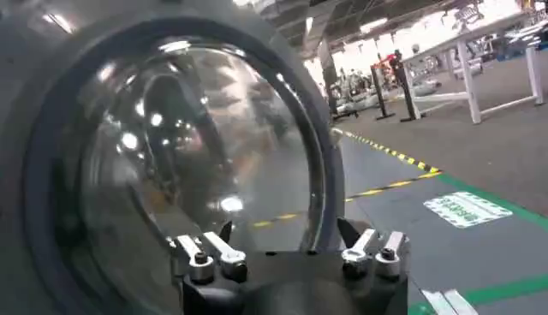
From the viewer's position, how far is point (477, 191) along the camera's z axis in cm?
126.9

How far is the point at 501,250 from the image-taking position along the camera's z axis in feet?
2.775

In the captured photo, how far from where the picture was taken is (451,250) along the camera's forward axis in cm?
92.1

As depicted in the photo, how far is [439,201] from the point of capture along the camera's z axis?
1287 millimetres

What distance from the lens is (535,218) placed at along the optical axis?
945 mm

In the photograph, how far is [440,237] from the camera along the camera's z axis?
3.329 ft

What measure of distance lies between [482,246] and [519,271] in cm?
14.8

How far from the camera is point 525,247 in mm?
825

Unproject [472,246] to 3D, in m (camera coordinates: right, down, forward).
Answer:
(0.638, 0.277, 0.905)

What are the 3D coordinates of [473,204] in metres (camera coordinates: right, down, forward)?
(0.827, 0.179, 1.164)

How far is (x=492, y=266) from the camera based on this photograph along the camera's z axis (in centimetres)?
78.9

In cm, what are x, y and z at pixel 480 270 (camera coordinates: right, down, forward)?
(58.3, 30.8, 79.3)

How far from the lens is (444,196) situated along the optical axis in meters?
1.318
